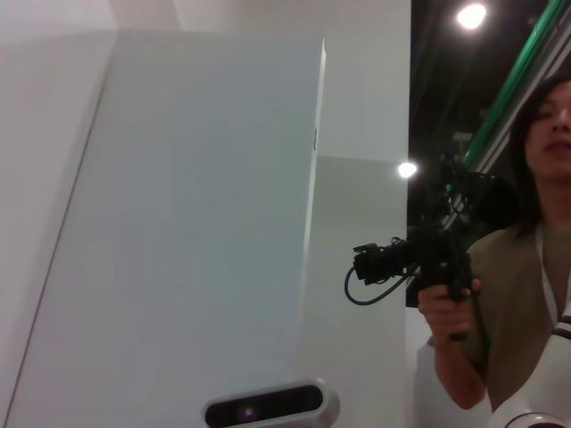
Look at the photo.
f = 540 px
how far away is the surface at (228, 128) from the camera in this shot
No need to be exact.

About 91 cm

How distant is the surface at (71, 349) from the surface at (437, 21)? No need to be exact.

About 361 cm

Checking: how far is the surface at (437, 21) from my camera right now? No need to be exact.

About 375 cm

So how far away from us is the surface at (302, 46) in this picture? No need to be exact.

About 97 cm

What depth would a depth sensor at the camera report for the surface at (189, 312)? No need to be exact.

About 79 cm

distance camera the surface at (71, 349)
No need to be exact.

About 77 cm

